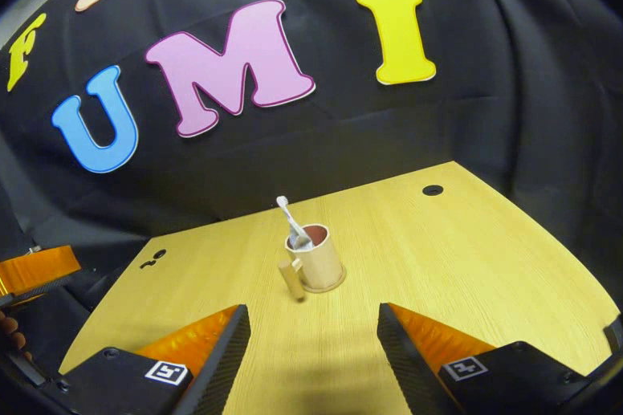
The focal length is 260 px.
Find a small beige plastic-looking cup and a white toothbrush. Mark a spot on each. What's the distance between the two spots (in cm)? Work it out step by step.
Small beige plastic-looking cup: pixel (312, 271), depth ≈ 41.0 cm
White toothbrush: pixel (298, 237), depth ≈ 40.2 cm
Offset across the image ≈ 7.2 cm
Depth offset = 41.0 − 40.2 = 0.8 cm
Straight-line distance = √(offset across the image² + depth offset²) = √(7.2² + 0.8²) = 7.2 cm
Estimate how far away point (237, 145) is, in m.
0.634
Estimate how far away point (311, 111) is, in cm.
59.2
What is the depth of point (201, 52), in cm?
47.7
